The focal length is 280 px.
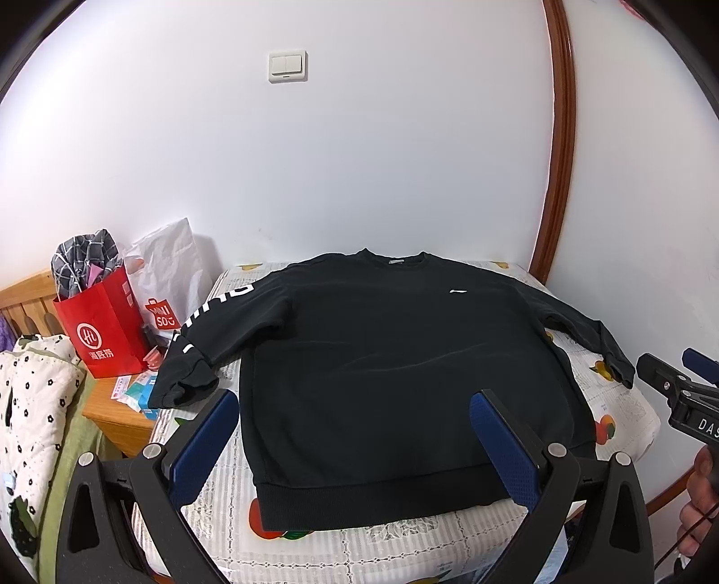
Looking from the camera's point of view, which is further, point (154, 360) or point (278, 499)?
point (154, 360)

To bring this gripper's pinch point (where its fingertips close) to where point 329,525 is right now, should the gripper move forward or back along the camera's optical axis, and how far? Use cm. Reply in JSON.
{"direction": "forward", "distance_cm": 7.9}

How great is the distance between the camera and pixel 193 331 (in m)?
0.464

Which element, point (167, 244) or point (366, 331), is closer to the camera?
point (366, 331)

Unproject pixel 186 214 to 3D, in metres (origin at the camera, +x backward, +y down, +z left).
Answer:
(-0.596, -0.252, 0.440)

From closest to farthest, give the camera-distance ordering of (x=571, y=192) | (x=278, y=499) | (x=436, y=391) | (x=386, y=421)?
(x=278, y=499), (x=386, y=421), (x=436, y=391), (x=571, y=192)

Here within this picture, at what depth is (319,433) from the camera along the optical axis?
12.01 inches

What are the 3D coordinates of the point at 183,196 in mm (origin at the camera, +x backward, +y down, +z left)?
(-571, -293, 442)

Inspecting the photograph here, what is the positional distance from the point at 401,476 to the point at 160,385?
377 mm

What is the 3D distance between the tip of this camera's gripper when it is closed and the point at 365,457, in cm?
19.8

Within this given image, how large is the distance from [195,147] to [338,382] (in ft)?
2.084

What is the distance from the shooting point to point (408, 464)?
271 mm

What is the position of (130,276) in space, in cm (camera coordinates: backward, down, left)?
(-50.3, -8.1, 54.3)

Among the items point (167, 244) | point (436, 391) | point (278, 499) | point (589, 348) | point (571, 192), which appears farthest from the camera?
point (571, 192)

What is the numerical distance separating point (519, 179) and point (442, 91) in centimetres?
34.9

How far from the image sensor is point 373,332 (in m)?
0.463

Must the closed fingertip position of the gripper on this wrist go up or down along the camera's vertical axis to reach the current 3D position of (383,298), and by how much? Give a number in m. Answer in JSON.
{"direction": "up", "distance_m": 0.057}

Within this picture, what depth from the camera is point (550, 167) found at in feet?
2.043

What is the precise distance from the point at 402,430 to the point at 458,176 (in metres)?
0.644

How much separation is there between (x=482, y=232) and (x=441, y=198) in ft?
0.576

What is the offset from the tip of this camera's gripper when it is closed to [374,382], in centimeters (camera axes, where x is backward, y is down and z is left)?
(-24.1, 6.6, -2.8)

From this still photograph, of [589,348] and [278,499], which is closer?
[278,499]

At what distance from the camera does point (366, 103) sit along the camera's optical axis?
1.697 feet

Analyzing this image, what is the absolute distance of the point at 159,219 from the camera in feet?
1.919

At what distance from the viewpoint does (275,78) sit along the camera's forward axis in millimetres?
452

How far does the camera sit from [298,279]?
1.924 ft
